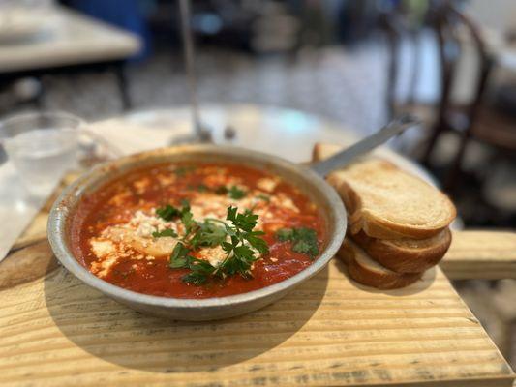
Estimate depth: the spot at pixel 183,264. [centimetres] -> 46 centimetres
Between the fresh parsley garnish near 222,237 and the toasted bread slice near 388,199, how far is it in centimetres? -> 14 centimetres
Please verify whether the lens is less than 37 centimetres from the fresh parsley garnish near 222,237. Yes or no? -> no
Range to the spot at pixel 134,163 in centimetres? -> 57 centimetres
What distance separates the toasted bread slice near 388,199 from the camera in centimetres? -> 53 centimetres
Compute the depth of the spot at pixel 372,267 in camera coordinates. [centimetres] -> 49 centimetres
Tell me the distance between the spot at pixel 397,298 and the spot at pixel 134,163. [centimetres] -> 24 centimetres
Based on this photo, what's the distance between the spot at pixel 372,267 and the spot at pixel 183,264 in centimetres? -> 14 centimetres
